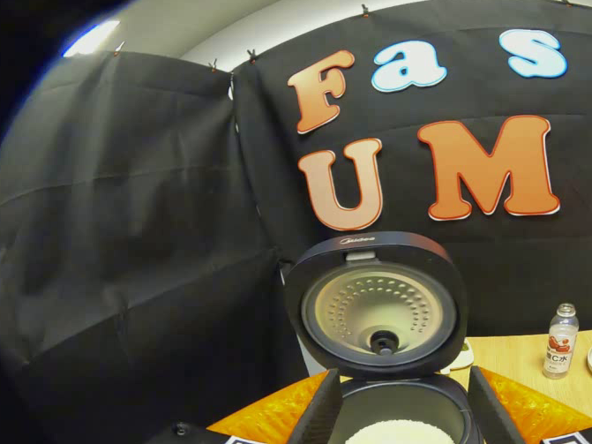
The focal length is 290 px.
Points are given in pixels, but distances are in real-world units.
Pixel (425, 268) and pixel (261, 412) are 23.9 cm apart.
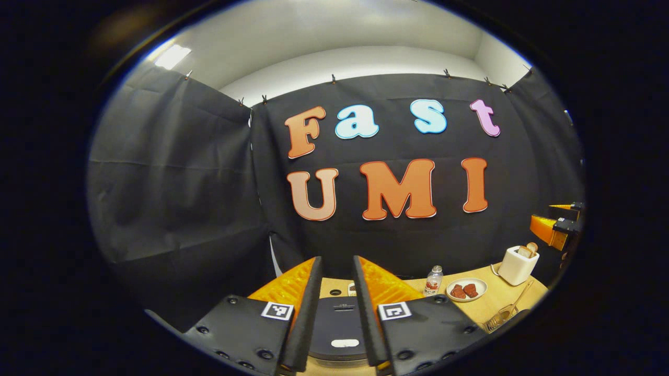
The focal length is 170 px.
Pixel (271, 238) and pixel (262, 210) are 24.5 cm apart.
